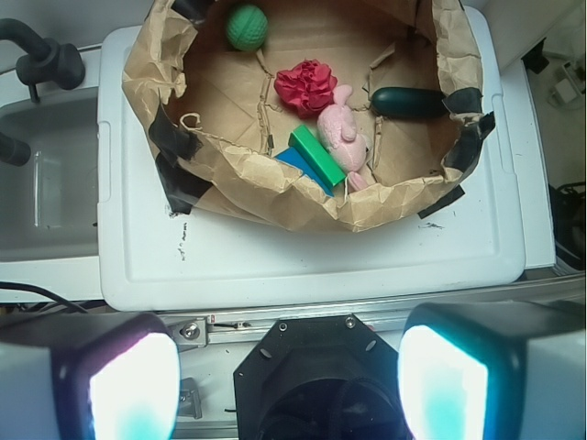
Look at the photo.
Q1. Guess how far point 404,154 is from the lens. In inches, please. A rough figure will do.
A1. about 11 inches

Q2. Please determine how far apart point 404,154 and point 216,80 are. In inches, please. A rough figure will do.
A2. about 8 inches

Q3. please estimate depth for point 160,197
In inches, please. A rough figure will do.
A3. about 12 inches

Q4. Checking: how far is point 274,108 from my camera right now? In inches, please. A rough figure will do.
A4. about 11 inches

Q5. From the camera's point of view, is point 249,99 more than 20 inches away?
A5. no

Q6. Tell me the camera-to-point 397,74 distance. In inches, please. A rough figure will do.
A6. about 11 inches

